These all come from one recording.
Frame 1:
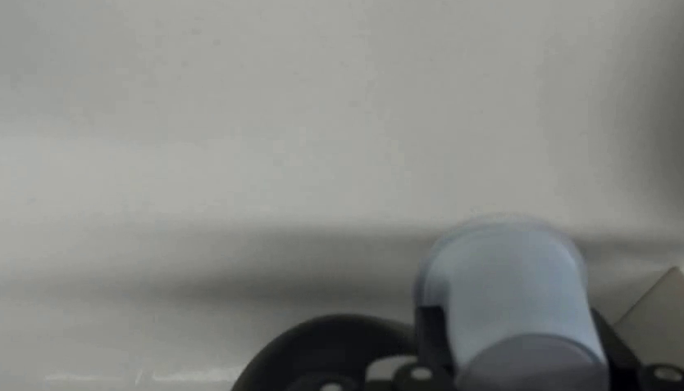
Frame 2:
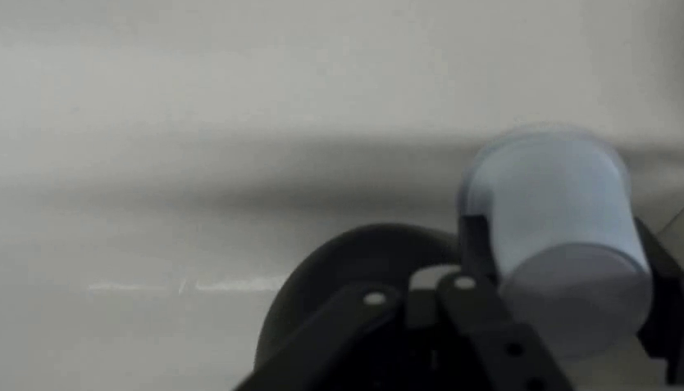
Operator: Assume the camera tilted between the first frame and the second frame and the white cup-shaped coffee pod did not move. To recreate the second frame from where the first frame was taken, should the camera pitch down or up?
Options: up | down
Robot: down
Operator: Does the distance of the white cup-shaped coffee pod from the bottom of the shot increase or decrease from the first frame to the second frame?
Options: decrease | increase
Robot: increase
